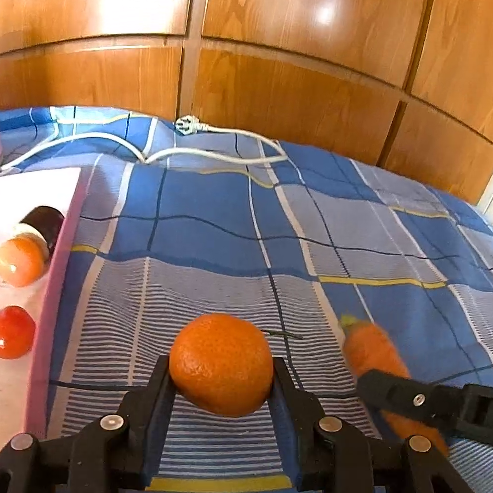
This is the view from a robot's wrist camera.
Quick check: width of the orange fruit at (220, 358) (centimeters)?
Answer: About 4 centimeters.
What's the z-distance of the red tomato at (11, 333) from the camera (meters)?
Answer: About 0.13 meters.
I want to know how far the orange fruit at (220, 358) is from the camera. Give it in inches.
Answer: About 4 inches.
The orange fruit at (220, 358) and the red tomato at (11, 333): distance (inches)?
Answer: About 5 inches.
